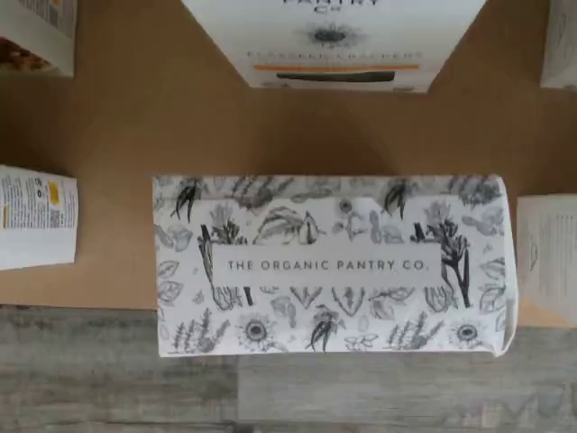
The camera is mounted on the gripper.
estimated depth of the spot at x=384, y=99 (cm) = 36.6
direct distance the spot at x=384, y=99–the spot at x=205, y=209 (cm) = 21.6
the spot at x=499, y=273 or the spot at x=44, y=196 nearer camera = spot at x=499, y=273
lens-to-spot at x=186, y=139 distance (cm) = 37.4
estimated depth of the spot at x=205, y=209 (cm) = 18.7
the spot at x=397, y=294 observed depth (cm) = 18.0
